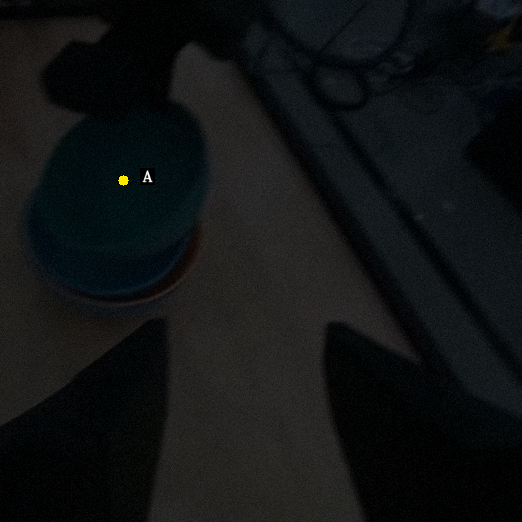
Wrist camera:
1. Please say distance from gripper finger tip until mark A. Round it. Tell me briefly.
The fingertips are 34 centimetres from mark A.
